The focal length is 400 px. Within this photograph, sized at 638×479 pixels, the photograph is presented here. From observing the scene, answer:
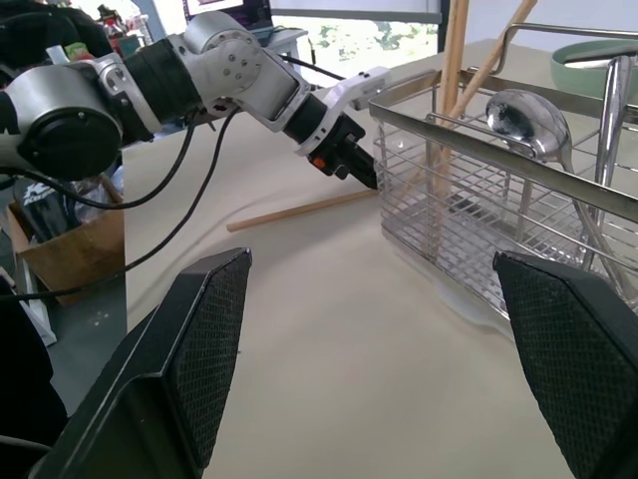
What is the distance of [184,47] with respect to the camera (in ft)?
1.025

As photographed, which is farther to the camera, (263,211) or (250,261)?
(263,211)

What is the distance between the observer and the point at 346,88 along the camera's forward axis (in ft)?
1.212

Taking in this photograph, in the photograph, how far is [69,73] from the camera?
28.6cm

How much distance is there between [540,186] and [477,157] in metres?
0.036

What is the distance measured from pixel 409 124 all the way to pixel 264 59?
154mm

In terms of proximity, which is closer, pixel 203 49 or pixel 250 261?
pixel 250 261

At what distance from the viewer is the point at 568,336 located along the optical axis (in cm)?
7.0

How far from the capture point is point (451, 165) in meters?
0.248

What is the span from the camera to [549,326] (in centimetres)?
7.5

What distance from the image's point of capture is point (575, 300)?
68 mm

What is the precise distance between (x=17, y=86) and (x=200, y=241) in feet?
0.661

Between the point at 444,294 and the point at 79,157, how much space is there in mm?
292

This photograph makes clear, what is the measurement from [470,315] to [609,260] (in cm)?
11.0

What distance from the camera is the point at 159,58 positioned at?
0.997ft

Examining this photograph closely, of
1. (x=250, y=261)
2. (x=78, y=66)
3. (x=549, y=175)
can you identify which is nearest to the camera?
(x=250, y=261)

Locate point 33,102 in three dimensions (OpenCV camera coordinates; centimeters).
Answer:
(-19.2, -9.3, 26.6)

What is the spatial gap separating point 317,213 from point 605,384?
368 mm

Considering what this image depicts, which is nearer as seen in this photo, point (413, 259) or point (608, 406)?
point (608, 406)

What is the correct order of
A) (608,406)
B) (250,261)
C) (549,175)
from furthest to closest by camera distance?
(549,175), (250,261), (608,406)

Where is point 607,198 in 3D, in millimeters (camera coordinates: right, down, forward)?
(125, -17, 167)

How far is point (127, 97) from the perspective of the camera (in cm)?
30.1

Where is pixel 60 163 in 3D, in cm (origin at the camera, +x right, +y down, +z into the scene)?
(-18.2, -5.4, 28.0)
